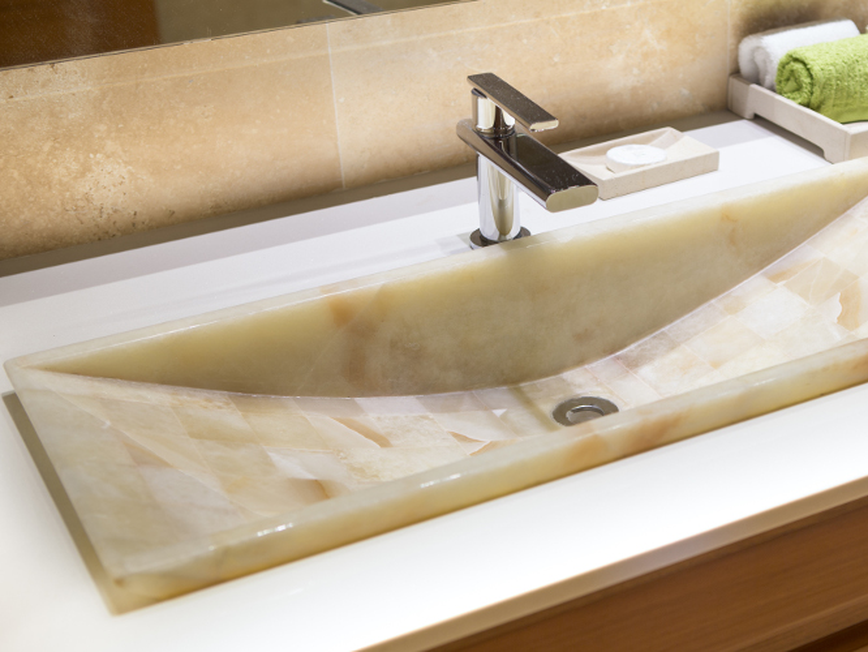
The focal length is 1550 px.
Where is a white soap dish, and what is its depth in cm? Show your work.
Position in the image: (643, 162)
Endpoints: (566, 161), (718, 153)
Size in pixels = sqrt((718 - 566)^2 + (161 - 153)^2) = 152 px
True size ≈ 13.7 cm
Distance from the camera = focal length * true size / size in pixels = 1550 * 13.7 / 152 = 139.7 cm
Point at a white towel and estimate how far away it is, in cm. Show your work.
Position in the image: (781, 43)
Endpoints: (738, 67), (850, 21)
Size in pixels = sqrt((850 - 738)^2 + (67 - 21)^2) = 121 px
True size ≈ 11.6 cm
Distance from the camera = focal length * true size / size in pixels = 1550 * 11.6 / 121 = 148.6 cm
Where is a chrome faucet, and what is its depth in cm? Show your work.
Position in the image: (515, 161)
Endpoints: (485, 73), (528, 234)
Size in pixels = sqrt((528 - 485)^2 + (234 - 73)^2) = 167 px
True size ≈ 13.0 cm
Distance from the camera = focal length * true size / size in pixels = 1550 * 13.0 / 167 = 120.7 cm
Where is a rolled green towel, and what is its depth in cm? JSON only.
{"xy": [850, 77], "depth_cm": 143.5}
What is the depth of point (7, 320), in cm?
120.9
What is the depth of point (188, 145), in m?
1.308
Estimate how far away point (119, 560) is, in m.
0.949
